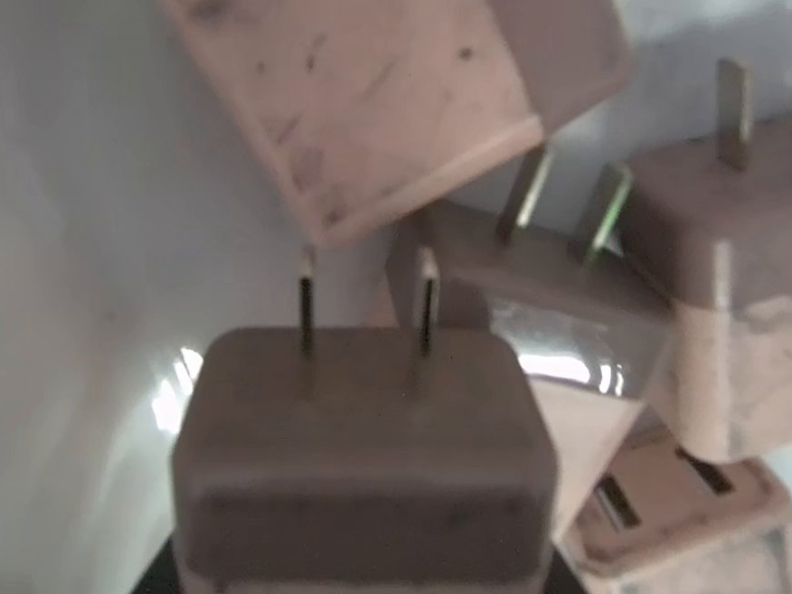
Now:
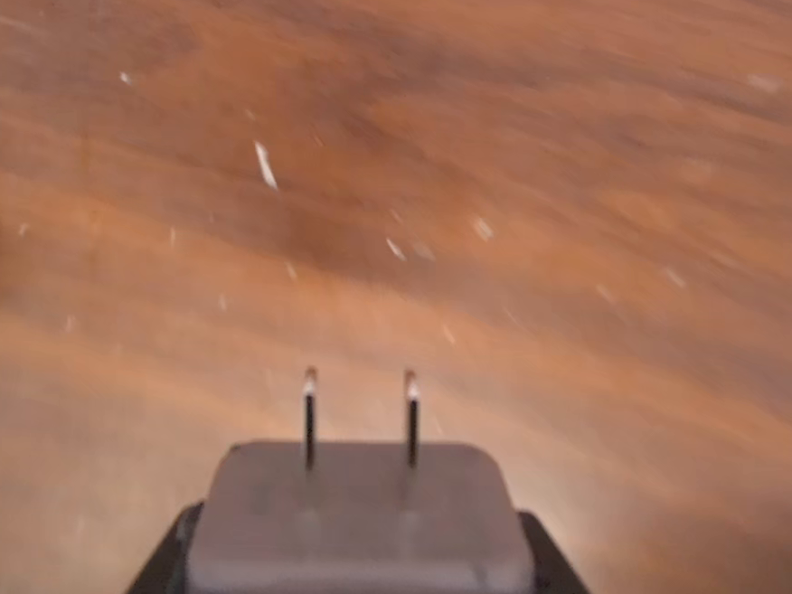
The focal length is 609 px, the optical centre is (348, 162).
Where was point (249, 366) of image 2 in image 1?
out of view
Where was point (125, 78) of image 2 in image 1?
out of view
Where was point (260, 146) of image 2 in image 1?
out of view
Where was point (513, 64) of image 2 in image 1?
out of view
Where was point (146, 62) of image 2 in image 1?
out of view
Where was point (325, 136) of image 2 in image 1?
out of view
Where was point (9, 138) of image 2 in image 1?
out of view
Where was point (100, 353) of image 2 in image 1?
out of view
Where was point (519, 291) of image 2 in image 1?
out of view
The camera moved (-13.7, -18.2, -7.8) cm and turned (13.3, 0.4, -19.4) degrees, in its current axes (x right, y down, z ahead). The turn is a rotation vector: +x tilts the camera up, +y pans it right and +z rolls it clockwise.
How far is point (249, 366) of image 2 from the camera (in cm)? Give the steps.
In image 1: out of view, so can't triangulate
Depth ≈ 14.8 cm
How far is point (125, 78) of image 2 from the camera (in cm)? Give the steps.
In image 1: out of view, so can't triangulate
Depth ≈ 13.7 cm
